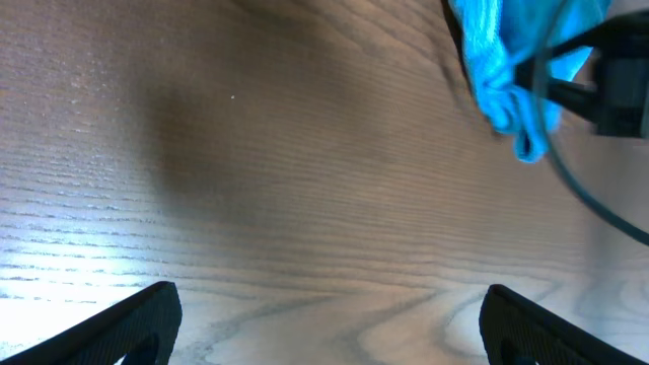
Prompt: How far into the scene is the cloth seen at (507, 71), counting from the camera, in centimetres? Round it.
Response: 27 cm

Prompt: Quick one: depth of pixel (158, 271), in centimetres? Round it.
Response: 19 cm

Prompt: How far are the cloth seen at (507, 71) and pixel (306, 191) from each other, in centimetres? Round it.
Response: 19 cm

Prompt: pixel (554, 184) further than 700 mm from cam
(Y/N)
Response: N

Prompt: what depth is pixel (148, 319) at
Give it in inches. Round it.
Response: 3 in

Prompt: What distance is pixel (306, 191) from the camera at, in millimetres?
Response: 230 mm

